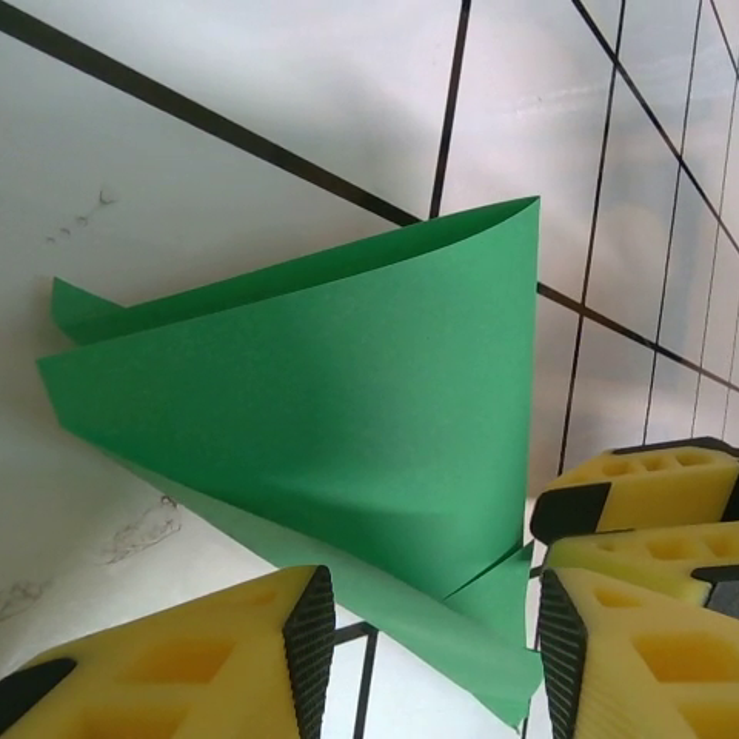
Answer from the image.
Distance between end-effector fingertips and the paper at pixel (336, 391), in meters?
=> It measures 0.037 m.
